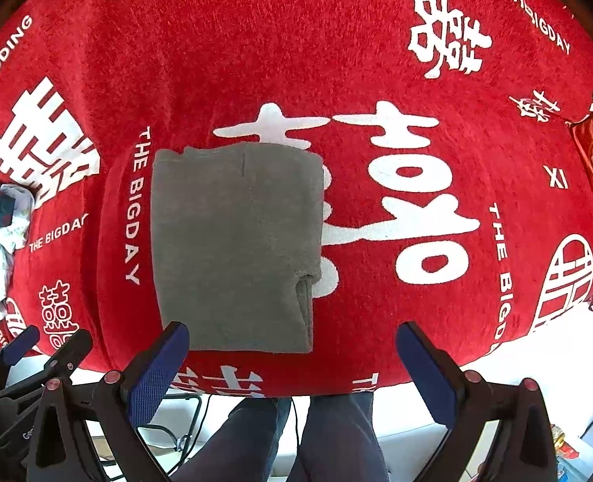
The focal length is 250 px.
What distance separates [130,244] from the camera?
349 mm

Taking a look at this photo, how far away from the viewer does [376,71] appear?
0.320 m

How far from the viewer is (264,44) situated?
10.47 inches

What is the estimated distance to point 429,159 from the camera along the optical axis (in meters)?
0.338

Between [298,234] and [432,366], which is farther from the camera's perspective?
[298,234]

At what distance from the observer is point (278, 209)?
0.285 m

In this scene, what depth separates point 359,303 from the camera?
311 mm

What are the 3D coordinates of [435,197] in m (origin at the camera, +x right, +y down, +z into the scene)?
(0.208, -0.068, 0.326)

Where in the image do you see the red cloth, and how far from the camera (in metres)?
(439, 301), 0.305 metres

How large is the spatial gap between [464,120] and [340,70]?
26.4cm

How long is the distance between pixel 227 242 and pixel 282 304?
97 millimetres

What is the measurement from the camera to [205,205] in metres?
0.296

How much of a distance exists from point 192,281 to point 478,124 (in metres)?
0.585

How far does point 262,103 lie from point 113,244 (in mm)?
360

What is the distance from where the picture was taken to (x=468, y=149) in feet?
1.145

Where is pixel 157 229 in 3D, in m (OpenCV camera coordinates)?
(-0.184, -0.017, 0.292)

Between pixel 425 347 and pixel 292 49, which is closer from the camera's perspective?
pixel 425 347
